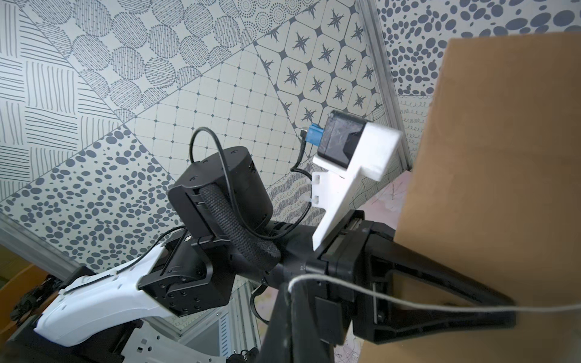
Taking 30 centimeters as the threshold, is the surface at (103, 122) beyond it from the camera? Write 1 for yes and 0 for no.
1

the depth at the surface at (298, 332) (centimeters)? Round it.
It's about 7 centimeters away.

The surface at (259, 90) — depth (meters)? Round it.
Maybe 0.54 meters.

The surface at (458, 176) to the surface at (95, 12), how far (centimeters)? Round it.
Just about 62 centimeters.

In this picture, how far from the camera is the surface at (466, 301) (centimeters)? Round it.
12 centimeters.

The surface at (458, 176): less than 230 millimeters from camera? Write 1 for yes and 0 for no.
1

